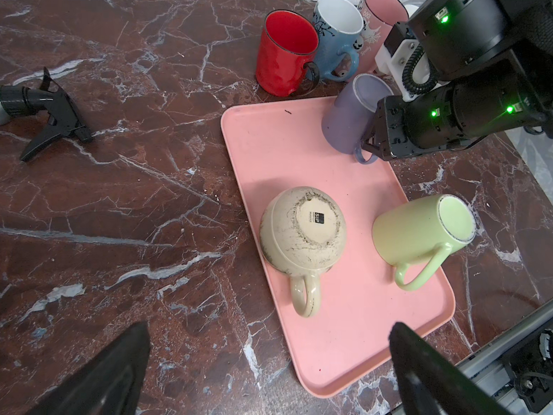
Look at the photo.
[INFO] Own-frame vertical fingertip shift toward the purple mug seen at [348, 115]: up
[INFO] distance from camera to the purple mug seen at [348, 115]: 35.5 centimeters
